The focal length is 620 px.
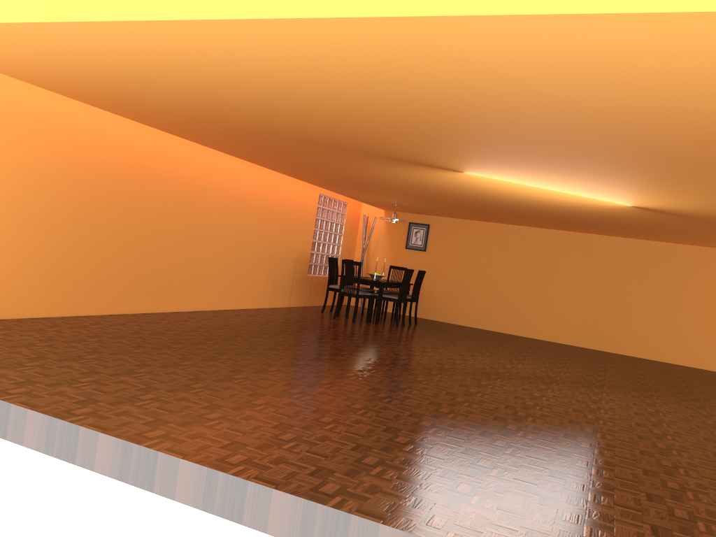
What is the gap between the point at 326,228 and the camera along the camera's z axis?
9.73m

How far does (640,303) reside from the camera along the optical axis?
9.08 metres

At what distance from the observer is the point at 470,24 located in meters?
2.10

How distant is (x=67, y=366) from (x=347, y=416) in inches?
65.4

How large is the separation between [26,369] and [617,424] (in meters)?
3.70

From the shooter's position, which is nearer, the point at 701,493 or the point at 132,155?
the point at 701,493

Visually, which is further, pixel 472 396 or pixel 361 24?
pixel 472 396

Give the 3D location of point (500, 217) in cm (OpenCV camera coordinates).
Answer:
(205, -73, 893)

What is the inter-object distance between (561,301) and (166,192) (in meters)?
6.13

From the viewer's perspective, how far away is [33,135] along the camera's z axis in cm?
478

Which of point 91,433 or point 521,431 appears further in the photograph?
point 521,431

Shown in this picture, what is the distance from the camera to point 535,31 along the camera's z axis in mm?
2086

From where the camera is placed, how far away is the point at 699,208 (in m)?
5.35

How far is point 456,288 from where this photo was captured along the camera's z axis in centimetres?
1013

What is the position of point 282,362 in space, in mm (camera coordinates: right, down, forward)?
(-572, 709, 4674)

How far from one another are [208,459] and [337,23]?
174cm

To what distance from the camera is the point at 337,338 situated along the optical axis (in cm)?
640

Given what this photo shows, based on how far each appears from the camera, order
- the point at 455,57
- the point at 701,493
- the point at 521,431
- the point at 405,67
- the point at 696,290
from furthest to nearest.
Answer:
the point at 696,290 > the point at 521,431 > the point at 701,493 > the point at 405,67 > the point at 455,57

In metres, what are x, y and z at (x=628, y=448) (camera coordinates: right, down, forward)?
(1.57, 1.05, 3.60)

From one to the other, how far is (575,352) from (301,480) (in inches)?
270

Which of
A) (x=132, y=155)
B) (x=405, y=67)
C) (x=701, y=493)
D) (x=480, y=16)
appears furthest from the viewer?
(x=132, y=155)

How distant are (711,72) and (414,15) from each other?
1.09 m

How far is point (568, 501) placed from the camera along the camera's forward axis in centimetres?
257
